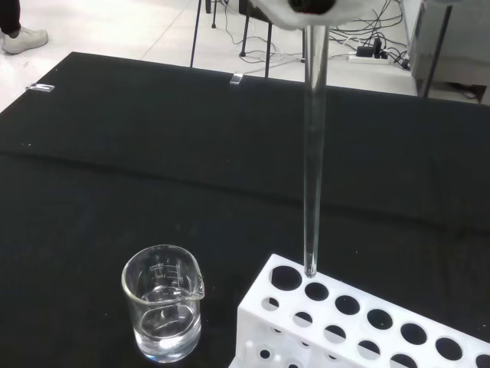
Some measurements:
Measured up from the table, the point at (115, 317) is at 0.0 centimeters.
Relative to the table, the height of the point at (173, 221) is 0.0 centimeters.
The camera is 43.0 centimeters above the table.
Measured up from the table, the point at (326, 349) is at 8.3 centimeters.
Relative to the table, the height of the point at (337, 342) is 8.5 centimeters.
